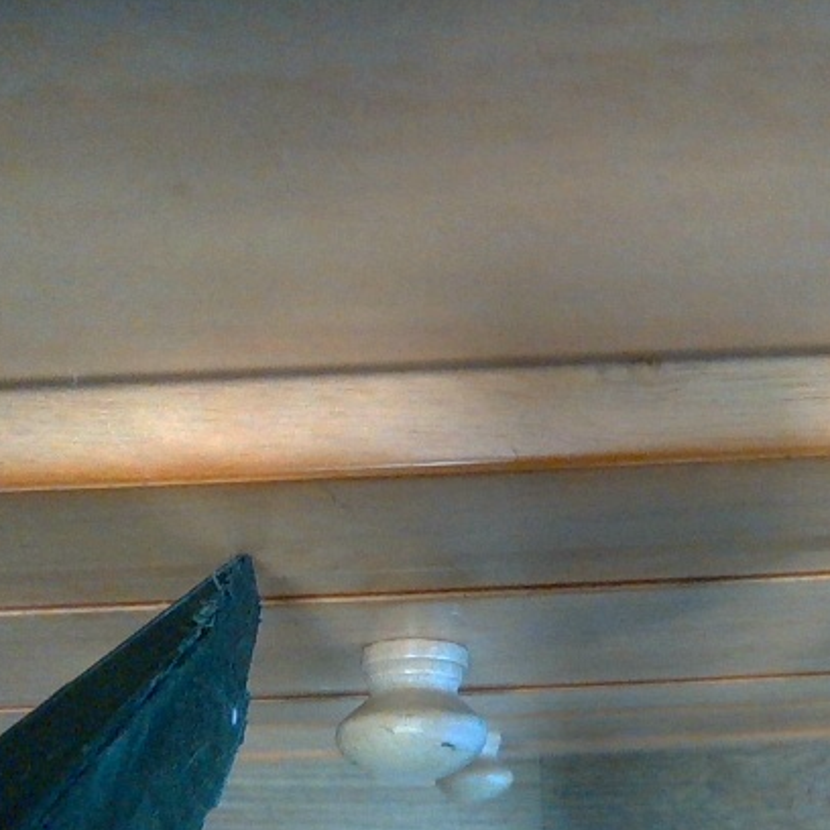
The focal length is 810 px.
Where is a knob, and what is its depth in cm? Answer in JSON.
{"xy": [409, 710], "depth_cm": 11.4}
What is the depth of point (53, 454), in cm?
7.8
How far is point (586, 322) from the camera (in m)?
0.071
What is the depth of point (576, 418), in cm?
7.4
